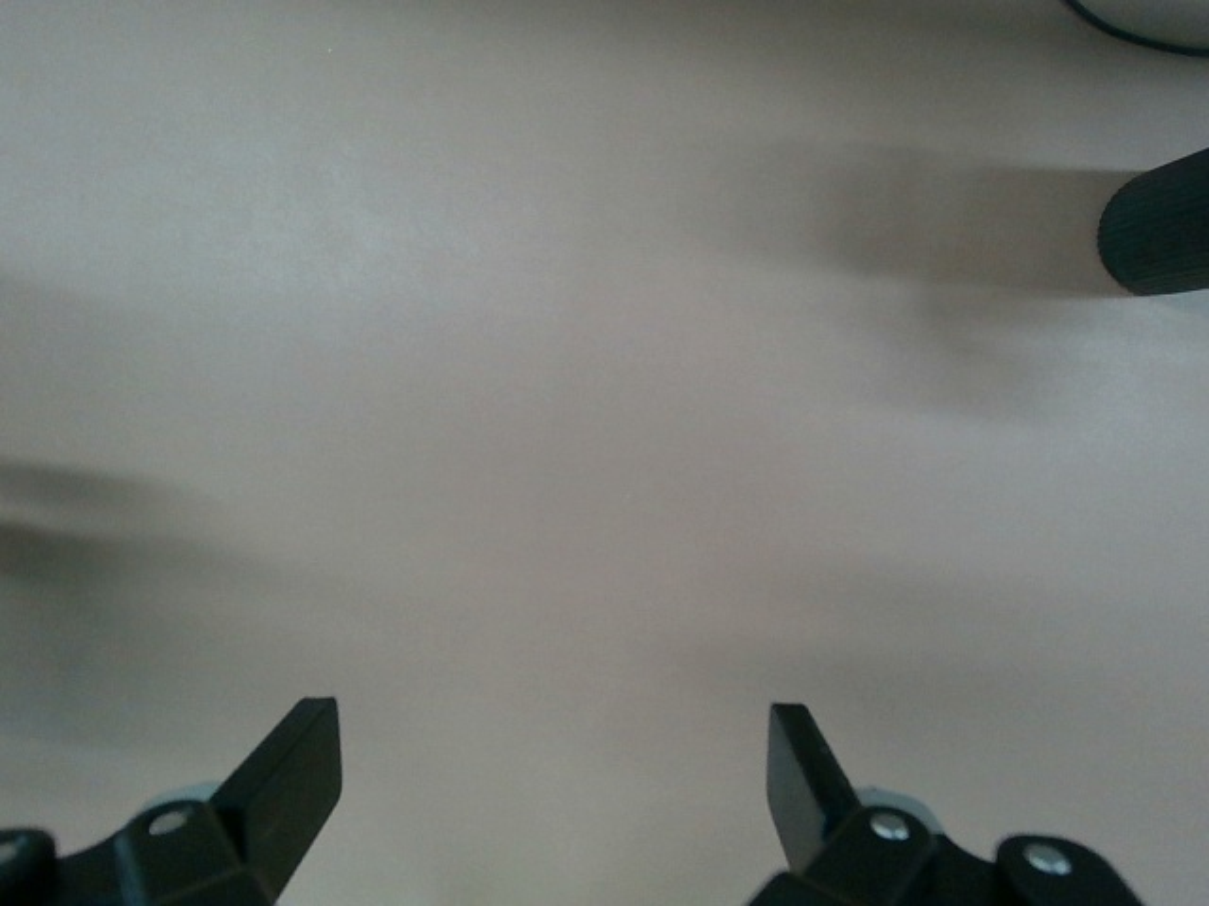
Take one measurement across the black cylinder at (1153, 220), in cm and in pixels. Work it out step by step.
Real span ≈ 8.6 cm
Opposite edges: (1153, 170), (1153, 293)
Span in pixels = 293 - 170 = 123 px
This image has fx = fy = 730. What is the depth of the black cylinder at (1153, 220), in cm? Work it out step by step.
Distance from the camera = focal length * real span / span in pixels = 730 * 8.6 / 123 = 51.0 cm
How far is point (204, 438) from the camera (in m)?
0.602
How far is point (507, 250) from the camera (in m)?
0.576
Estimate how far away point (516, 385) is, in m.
0.589
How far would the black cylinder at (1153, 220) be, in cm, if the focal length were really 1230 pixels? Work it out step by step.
Distance from the camera = focal length * real span / span in pixels = 1230 * 8.6 / 123 = 86.0 cm
